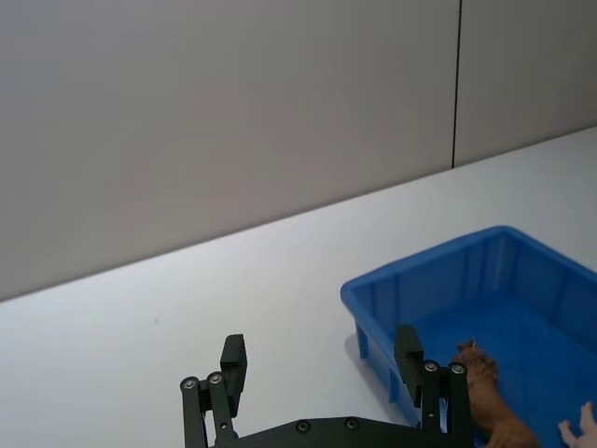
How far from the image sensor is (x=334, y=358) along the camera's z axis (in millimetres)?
324

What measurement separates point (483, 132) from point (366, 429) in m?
0.613

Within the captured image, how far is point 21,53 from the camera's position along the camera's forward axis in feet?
1.212

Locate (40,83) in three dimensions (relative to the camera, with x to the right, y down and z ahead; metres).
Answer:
(-0.275, -0.143, 0.385)

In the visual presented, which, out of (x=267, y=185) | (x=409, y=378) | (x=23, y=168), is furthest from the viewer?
(x=267, y=185)

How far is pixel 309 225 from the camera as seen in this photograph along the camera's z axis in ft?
1.708

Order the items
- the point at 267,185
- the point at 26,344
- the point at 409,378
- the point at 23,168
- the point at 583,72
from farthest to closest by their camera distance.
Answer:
the point at 583,72, the point at 267,185, the point at 23,168, the point at 26,344, the point at 409,378

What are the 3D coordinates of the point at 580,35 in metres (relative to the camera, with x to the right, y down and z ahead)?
(0.450, -0.295, 0.585)

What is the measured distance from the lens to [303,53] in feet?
1.526

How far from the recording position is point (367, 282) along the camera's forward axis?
0.980 feet

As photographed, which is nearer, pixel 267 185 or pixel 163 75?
pixel 163 75

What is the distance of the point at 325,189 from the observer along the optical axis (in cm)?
56.2

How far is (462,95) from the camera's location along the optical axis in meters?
0.571

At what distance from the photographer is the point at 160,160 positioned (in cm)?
46.1

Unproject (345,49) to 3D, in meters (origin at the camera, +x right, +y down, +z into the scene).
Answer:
(0.060, -0.223, 0.481)

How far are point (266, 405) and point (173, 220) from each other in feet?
0.960

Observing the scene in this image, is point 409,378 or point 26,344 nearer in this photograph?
point 409,378

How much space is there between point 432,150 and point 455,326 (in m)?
0.347

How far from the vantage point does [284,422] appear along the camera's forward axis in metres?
0.281

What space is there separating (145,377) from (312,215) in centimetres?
30.6

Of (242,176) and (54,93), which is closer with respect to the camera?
(54,93)

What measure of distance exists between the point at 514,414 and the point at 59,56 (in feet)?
1.685

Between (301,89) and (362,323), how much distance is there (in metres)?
0.333
